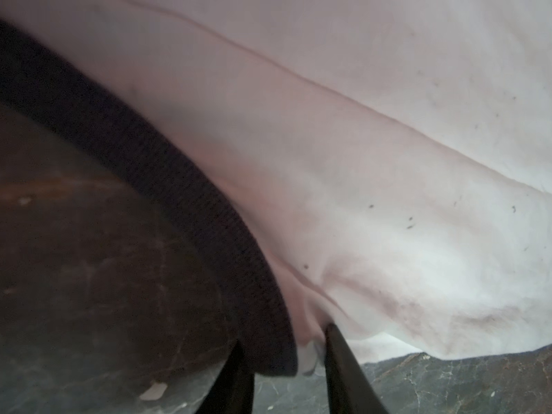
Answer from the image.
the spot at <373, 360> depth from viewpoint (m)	0.118
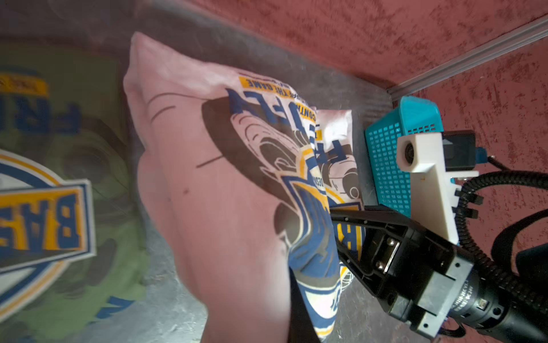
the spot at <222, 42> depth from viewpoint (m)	0.303
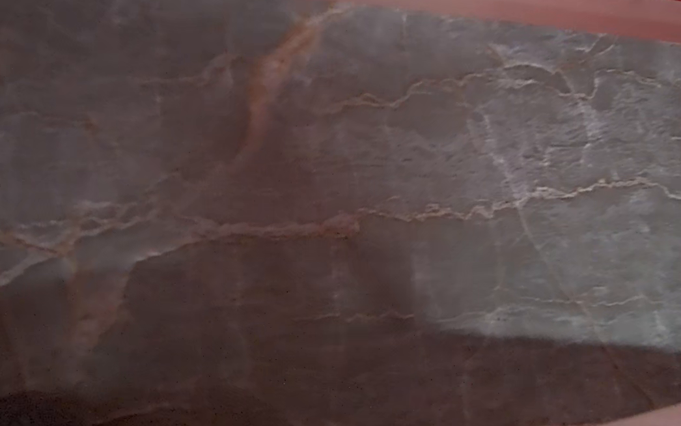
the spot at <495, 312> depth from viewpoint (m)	0.125
